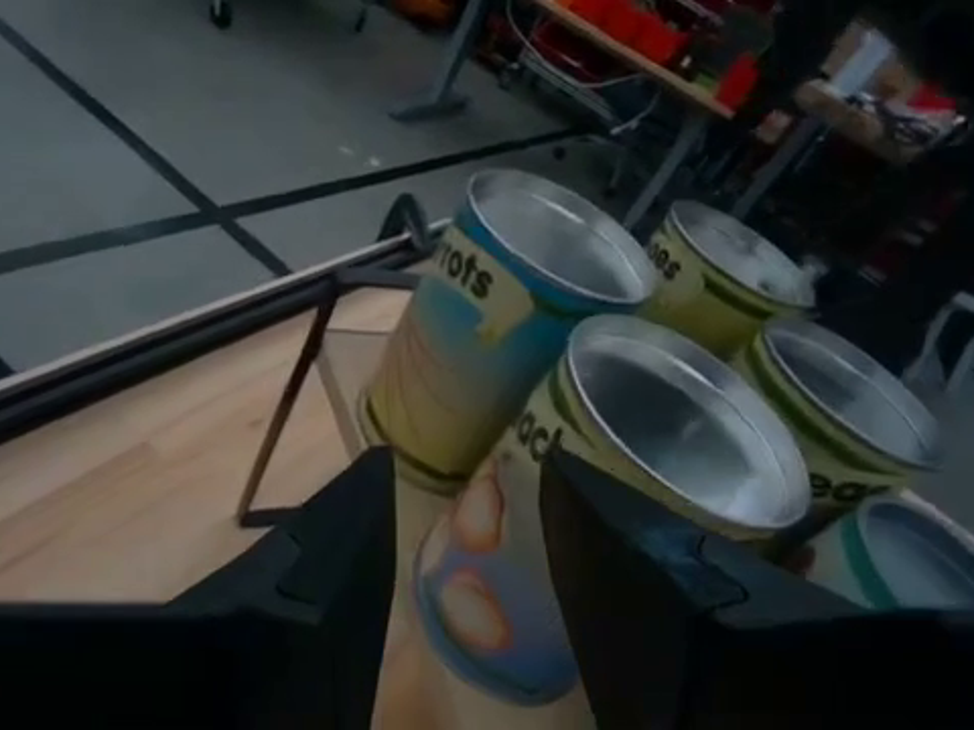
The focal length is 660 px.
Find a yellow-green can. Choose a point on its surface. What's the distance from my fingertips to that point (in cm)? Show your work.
Where the fingertips would meet: at (481, 486), depth ≈ 11.0 cm
Yellow-green can: at (865, 426), depth ≈ 19.8 cm
Forward = object depth − fingertip depth = 19.8 − 11.0 = 8.8 cm
Right of the fingertips ≈ 12.5 cm
Down from the fingertips ≈ -0.2 cm
Total distance = √(forward² + right² + down²) = √(8.8² + 12.5² + (-0.2)²) = 15.3 cm
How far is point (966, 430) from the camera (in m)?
2.902
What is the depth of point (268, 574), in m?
0.064
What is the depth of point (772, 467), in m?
0.156
